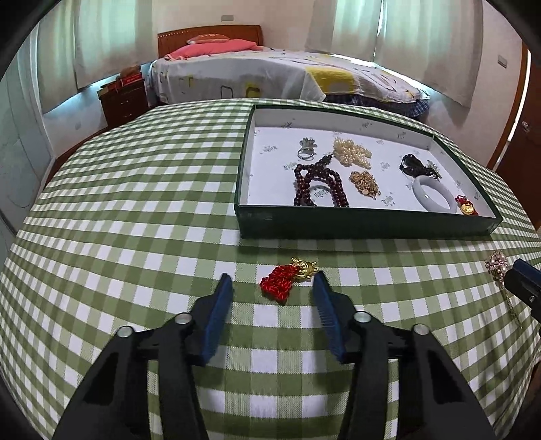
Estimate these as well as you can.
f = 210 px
Comparing the jewelry tray and the wooden nightstand, the more distant object is the wooden nightstand.
Edge to edge, the red charm located at 277,284 spans 16 mm.
From the lens, the red charm located at 277,284 is about 123 mm away.
